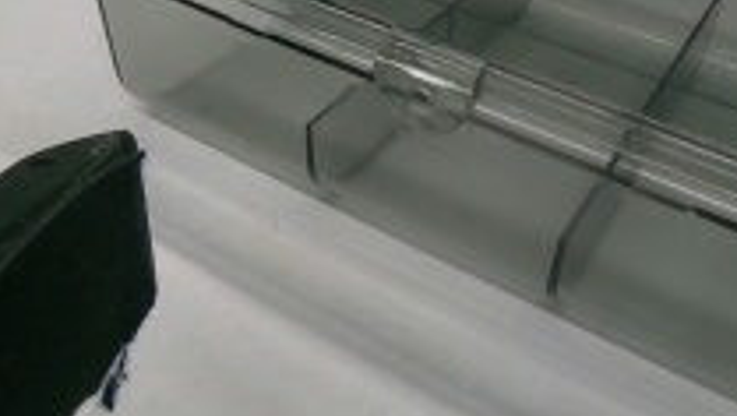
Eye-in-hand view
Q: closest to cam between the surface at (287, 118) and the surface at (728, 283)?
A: The nearer one is the surface at (728, 283).
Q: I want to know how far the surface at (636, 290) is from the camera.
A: The surface at (636, 290) sits about 13.5 centimetres away.
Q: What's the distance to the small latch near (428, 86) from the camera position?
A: The small latch near (428, 86) sits about 13.3 centimetres away.
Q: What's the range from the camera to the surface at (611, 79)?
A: About 22.2 centimetres from the camera.
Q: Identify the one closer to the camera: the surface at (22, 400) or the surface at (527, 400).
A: The surface at (22, 400) is in front.
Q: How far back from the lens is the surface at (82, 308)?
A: 7.6 centimetres, roughly.
